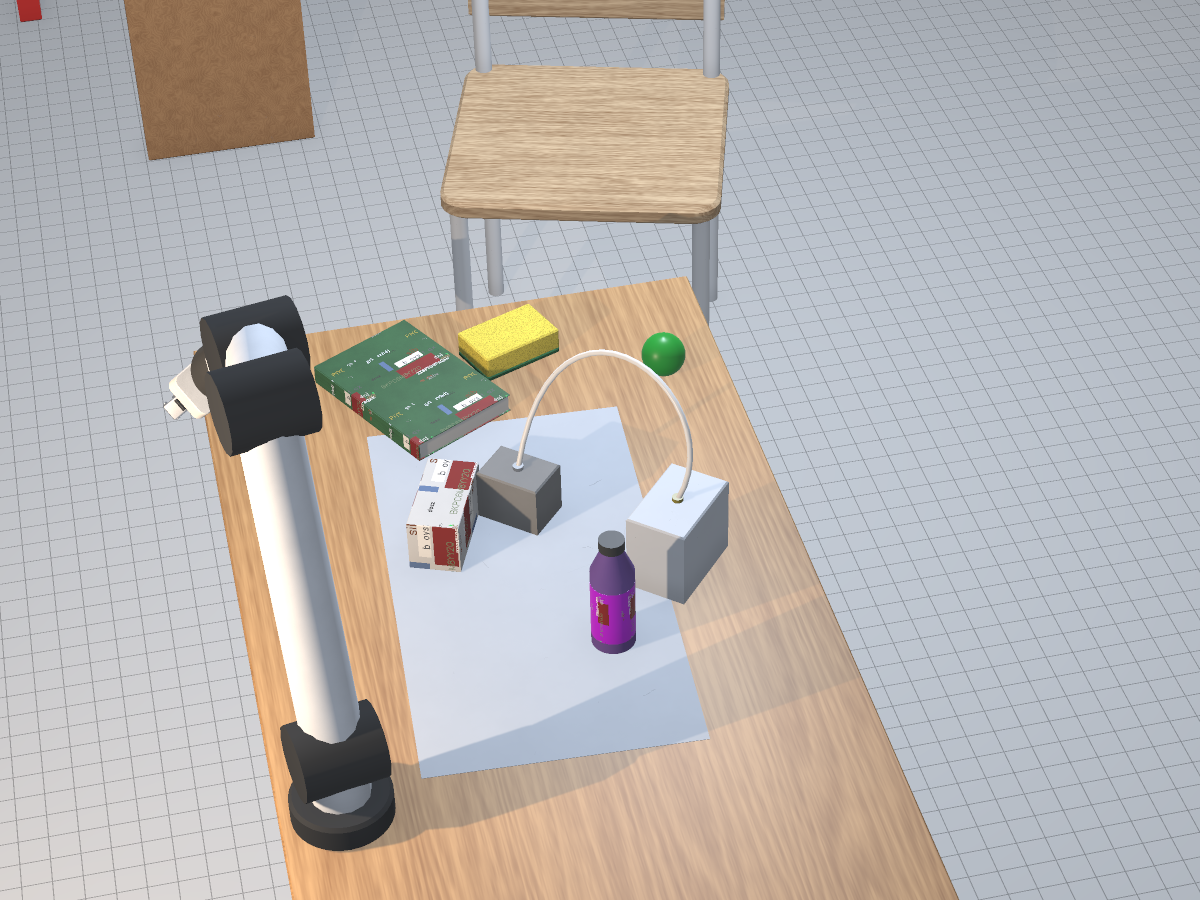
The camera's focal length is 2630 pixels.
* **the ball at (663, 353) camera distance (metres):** 3.34
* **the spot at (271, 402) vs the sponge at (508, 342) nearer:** spot at (271, 402)
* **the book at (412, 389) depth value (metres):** 3.33
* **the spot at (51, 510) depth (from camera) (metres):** 4.24
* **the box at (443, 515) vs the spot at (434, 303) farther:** spot at (434, 303)
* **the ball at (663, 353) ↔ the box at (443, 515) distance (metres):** 0.43
